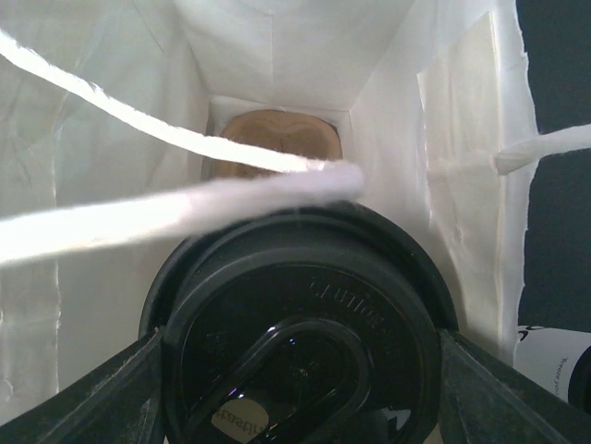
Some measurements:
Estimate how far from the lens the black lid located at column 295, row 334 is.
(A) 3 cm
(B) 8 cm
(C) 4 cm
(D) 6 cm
B
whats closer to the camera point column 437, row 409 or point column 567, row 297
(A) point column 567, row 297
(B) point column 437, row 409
B
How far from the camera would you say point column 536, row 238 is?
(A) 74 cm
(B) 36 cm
B
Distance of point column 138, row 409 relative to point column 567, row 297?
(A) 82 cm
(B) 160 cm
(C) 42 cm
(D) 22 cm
C
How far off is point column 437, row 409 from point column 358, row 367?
2 cm
